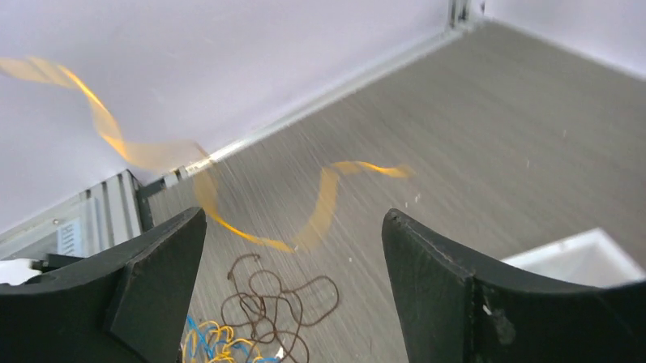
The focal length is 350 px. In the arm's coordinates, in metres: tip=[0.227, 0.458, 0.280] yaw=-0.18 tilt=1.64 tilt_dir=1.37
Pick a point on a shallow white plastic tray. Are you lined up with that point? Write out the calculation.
Shallow white plastic tray: pixel (582, 259)
Going straight down, the gripper lands: below the picture
Gap right in the picture ~ 0.211 m
Gap up in the picture ~ 0.063 m
Picture right, in the arm's axes = (cos(yaw), sin(yaw)) = (cos(-0.18), sin(-0.18)) = (0.984, -0.179)
Picture up, in the arm's axes = (-sin(yaw), cos(yaw)) = (0.179, 0.984)
Move = gap right * picture right + gap up * picture up = 0.211 * (0.984, -0.179) + 0.063 * (0.179, 0.984) = (0.219, 0.024) m
Goal = tip + move = (0.227, 0.458) + (0.219, 0.024) = (0.446, 0.482) m
Distance to move = sqrt(0.219**2 + 0.024**2) = 0.220 m
Lined up (within 0.02 m)? 0.220 >= 0.02, so no
